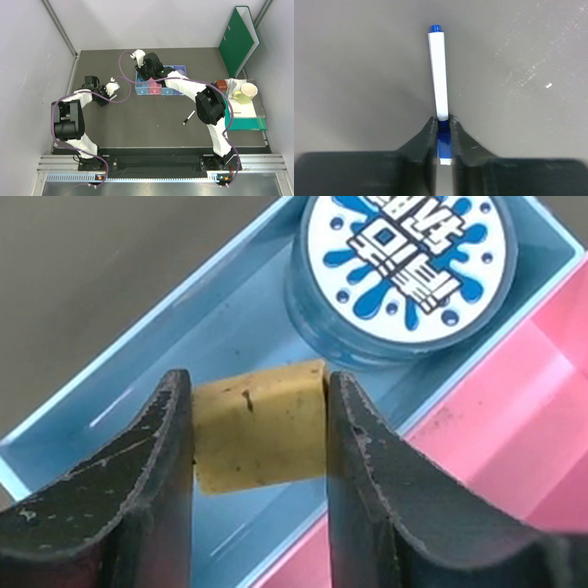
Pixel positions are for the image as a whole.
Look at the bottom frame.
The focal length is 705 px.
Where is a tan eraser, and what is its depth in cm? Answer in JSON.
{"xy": [258, 431], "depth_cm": 14.1}
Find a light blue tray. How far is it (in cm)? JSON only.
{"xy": [223, 323], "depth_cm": 26.7}
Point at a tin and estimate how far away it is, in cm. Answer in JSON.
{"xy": [407, 247], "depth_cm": 20.5}
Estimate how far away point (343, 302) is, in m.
0.200
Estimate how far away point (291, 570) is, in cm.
25.8
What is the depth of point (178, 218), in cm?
27.3
